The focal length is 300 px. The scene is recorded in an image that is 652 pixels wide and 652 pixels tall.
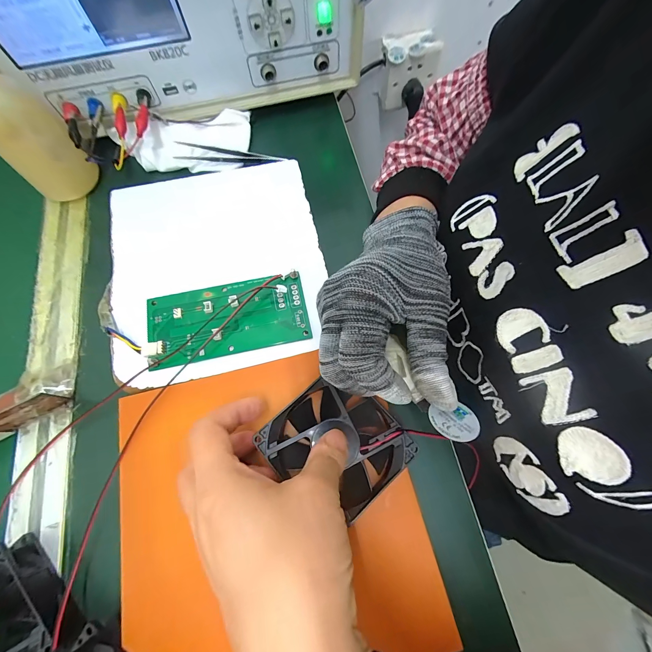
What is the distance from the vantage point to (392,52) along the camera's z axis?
0.454m

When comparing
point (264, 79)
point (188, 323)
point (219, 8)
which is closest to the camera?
point (188, 323)

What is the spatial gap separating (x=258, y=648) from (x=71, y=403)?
24.9 cm

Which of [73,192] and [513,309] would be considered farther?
[73,192]

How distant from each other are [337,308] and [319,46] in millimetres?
313

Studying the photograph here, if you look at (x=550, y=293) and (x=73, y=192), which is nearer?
(x=550, y=293)

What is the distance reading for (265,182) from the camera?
0.340 metres

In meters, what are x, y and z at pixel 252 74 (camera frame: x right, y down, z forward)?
(-0.078, -0.268, 0.319)

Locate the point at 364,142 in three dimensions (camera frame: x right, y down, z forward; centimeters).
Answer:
(8.3, -39.3, 63.9)

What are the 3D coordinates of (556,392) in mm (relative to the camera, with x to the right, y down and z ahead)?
(116, 34, 151)

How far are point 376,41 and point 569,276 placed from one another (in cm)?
52.5

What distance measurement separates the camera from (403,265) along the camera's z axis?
17.6 centimetres

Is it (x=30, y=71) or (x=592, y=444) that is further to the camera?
(x=30, y=71)

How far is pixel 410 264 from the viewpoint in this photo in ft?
0.585

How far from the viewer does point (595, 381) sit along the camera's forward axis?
140 mm

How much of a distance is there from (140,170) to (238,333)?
0.754ft

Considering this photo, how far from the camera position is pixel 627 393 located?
132 mm

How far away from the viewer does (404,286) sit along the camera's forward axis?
17.3 centimetres

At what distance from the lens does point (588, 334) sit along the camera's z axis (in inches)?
5.78

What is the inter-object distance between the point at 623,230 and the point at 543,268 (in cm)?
3.3

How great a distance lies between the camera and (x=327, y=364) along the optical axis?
0.173m

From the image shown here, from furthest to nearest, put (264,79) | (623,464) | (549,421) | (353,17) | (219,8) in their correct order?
(219,8)
(264,79)
(353,17)
(549,421)
(623,464)

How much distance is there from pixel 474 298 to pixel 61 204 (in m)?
0.414
